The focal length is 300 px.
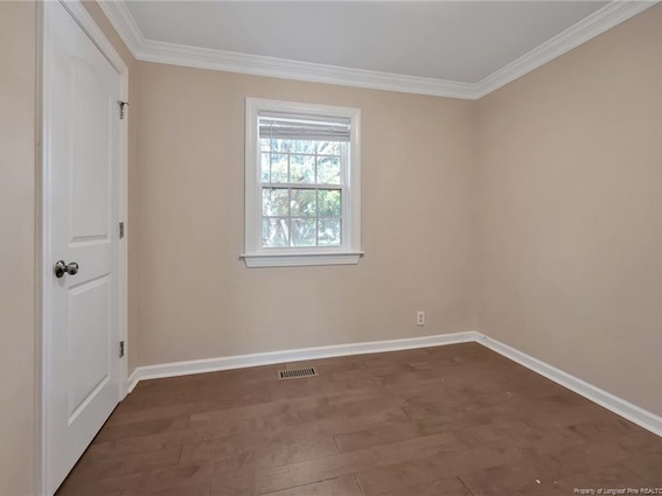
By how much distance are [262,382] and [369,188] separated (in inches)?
71.2

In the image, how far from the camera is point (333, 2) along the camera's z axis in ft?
5.74

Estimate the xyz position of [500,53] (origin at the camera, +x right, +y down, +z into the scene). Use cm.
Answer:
(130, -150, 230)

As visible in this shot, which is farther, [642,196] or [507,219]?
[507,219]

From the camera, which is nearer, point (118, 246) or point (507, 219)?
point (118, 246)

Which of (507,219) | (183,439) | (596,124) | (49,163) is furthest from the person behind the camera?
(507,219)

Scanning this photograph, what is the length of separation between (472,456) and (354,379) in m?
0.91

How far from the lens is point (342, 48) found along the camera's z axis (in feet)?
7.20

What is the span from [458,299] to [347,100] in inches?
84.0

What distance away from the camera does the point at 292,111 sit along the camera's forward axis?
95.7 inches

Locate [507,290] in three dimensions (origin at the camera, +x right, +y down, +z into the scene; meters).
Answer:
(1.56, 0.37, 2.64)

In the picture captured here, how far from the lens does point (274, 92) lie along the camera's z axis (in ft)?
7.85

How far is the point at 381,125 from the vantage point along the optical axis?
105 inches

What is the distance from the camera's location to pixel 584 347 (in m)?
2.04

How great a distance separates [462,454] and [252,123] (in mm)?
2537

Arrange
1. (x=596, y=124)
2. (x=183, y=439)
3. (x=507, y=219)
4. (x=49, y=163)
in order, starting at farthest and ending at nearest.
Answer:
(x=507, y=219), (x=596, y=124), (x=183, y=439), (x=49, y=163)

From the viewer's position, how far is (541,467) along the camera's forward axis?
1.41m

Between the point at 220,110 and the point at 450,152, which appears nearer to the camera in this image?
the point at 220,110

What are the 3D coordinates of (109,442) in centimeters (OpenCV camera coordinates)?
(-116, 102, 152)

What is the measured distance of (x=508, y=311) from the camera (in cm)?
264

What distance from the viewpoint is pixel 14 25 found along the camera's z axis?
1.01 metres

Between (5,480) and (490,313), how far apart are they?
321cm

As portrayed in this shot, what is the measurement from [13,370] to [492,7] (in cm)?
293
